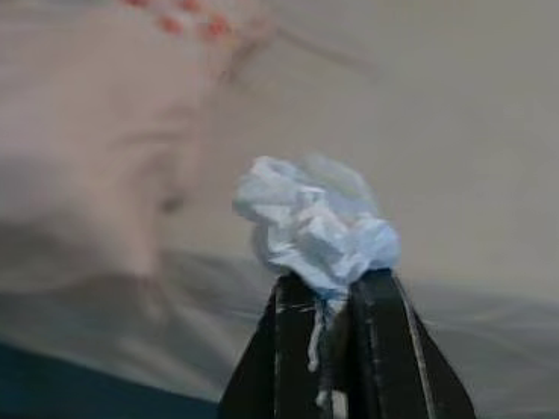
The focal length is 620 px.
please estimate depth for the surface at (321,307)
Report lengths in cm.
Answer: Its depth is about 9.0 cm.
I'm wondering how far the surface at (318,291) is from the surface at (3,2). Report lengths in cm.
Answer: Straight line: 69.7 cm.
The surface at (3,2): less than 100 cm from camera? Yes or no?
Answer: Yes.
Using depth, how far is the surface at (214,21) from the surface at (321,307)? Report lengths in cm.
Answer: approx 71.4 cm
Give me the range from the camera to the surface at (318,291). Report lengths in cm.
Answer: 9.1 cm, roughly.
So how far is the surface at (326,206) from the surface at (321,94)? Report lengths in cm.
Answer: Around 72.4 cm.
